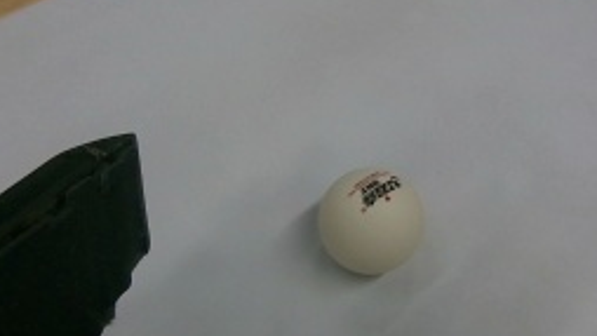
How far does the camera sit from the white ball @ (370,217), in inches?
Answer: 7.0
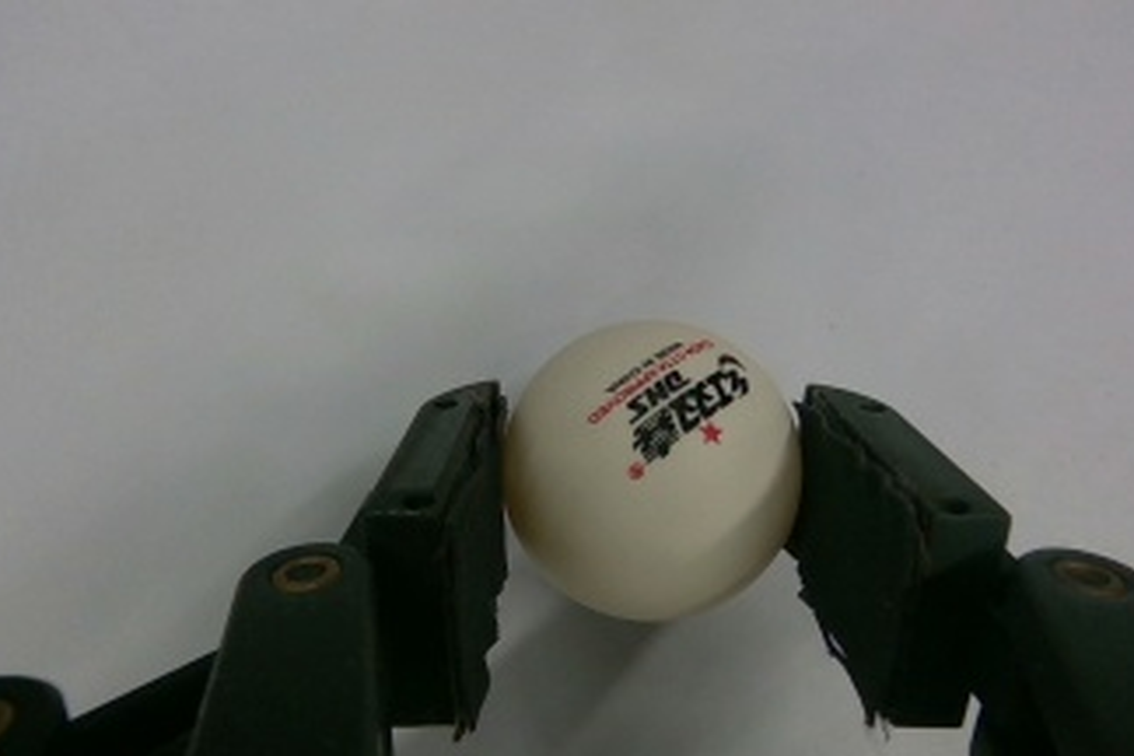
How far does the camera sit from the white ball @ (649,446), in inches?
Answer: 3.1
